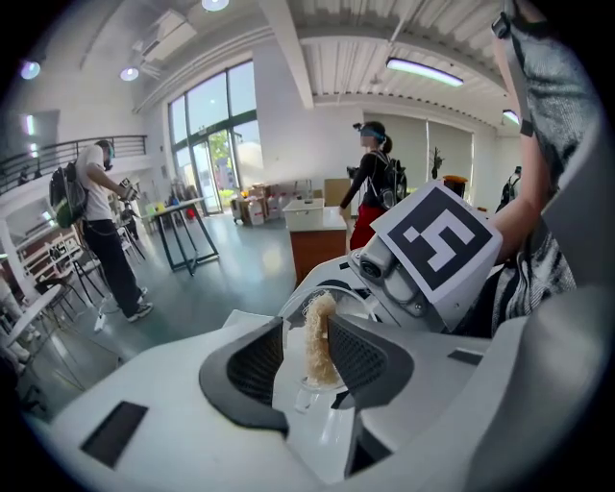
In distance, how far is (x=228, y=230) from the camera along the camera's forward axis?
2746mm

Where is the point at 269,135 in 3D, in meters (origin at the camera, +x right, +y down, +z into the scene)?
(-0.808, -2.538, 2.888)

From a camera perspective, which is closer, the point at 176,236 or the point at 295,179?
the point at 176,236

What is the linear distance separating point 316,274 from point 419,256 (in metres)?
0.105

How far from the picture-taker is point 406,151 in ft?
9.092

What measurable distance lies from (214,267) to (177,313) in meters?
0.681

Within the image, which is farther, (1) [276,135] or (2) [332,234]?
(1) [276,135]

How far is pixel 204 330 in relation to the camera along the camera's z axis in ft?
2.589

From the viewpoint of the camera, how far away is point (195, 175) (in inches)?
146.12

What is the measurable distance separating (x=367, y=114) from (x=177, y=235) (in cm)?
426.7

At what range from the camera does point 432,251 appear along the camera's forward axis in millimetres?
97

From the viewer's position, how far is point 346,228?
3.115 feet

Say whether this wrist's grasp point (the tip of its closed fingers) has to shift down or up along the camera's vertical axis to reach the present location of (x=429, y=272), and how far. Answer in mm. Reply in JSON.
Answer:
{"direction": "up", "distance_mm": 30}

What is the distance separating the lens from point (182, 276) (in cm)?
135.2

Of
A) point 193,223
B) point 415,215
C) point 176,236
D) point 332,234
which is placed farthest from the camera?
point 193,223

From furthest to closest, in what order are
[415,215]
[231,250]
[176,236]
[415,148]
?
[415,148] → [231,250] → [176,236] → [415,215]

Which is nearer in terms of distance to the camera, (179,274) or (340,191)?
(179,274)

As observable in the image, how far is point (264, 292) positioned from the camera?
1137 millimetres

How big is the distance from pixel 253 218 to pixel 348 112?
3148mm

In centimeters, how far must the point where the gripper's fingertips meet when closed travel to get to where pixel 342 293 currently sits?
4.6

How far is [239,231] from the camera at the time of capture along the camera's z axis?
2.623 metres

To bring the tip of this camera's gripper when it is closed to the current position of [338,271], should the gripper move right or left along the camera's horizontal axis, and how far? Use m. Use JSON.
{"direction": "right", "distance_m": 0.029}

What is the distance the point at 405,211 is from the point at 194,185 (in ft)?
17.898

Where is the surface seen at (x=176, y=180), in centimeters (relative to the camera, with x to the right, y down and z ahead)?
(-410.4, -203.7, 355.2)

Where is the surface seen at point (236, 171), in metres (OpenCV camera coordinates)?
(-1.880, -2.015, 3.615)

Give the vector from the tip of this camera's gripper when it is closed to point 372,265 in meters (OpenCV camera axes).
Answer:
(0.053, -0.033, 0.013)

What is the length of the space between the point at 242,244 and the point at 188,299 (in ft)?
3.652
